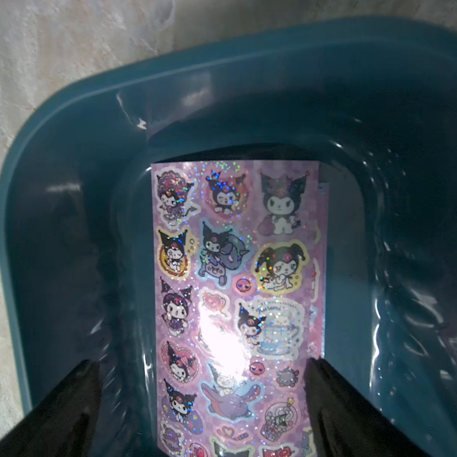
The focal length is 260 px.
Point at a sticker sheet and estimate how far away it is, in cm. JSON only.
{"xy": [240, 216], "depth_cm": 12.3}
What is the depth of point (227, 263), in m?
0.13
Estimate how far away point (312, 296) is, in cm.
12.8
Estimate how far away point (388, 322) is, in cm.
12.3
